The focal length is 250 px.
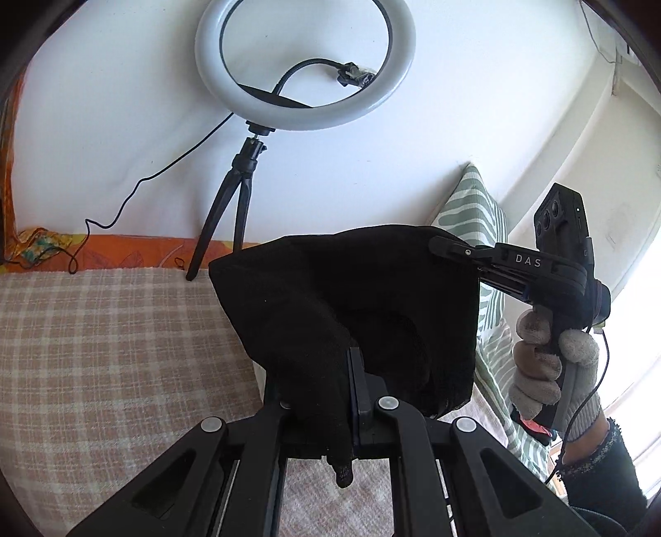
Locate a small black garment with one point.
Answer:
(342,298)

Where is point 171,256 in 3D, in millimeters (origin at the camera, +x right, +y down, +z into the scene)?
(-244, -43, 327)

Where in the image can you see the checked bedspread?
(103,343)

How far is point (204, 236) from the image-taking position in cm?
29.9

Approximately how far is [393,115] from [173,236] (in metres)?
0.434

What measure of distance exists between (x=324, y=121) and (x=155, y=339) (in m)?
0.311

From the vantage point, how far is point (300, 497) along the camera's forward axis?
0.185m

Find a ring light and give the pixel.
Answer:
(305, 62)

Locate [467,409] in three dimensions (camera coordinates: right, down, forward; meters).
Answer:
(0.283, 0.262, 0.435)

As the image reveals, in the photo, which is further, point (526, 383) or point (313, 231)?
point (313, 231)

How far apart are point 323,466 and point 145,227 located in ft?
1.319

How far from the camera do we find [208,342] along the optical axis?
266 mm

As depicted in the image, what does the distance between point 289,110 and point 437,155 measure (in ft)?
1.383

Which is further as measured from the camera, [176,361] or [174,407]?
[176,361]

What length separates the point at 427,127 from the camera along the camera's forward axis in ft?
1.423

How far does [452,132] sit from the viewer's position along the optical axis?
1.558ft

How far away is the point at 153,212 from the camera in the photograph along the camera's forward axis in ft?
0.972

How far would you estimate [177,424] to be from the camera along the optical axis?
0.180 m

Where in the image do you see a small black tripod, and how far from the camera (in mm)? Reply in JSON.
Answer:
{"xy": [244, 162], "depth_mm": 276}

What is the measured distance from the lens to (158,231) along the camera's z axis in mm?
320

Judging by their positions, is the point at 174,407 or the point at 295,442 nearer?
the point at 295,442

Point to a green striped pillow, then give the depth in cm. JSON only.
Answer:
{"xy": [474, 210], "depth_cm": 62.1}
